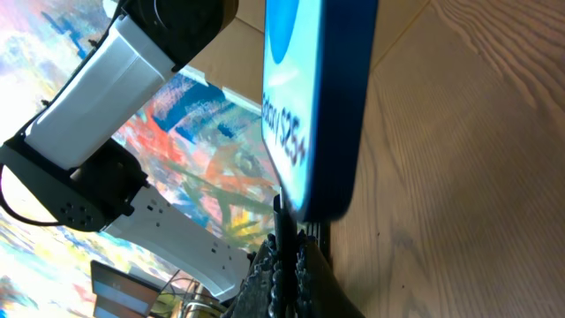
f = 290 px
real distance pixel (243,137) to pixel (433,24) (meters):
0.65
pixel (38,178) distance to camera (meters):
0.27
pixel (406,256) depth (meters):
0.37
